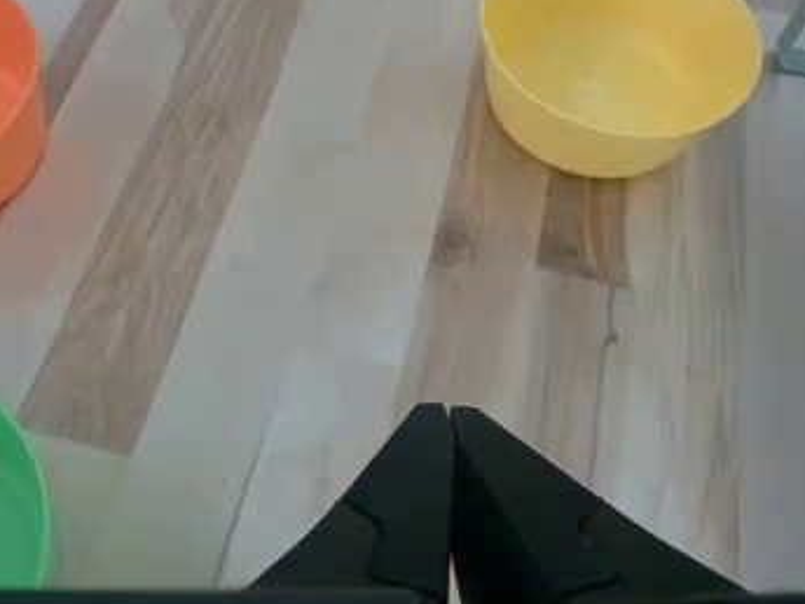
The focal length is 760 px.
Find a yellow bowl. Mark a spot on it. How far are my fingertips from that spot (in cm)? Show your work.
Where the fingertips would meet: pixel (449, 437), depth ~ 10.9 cm
Yellow bowl: pixel (618, 26), depth ~ 36.6 cm
Forward = object depth - fingertip depth = 36.6 - 10.9 = 25.7 cm
Right of the fingertips ~ 10.7 cm
Down from the fingertips ~ -15.4 cm
Straight-line distance = sqrt(forward**2 + right**2 + down**2) = sqrt(25.7**2 + 10.7**2 + (-15.4)**2) = 31.8 cm
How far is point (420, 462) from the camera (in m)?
0.08
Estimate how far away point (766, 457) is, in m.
0.28
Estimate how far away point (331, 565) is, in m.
0.06
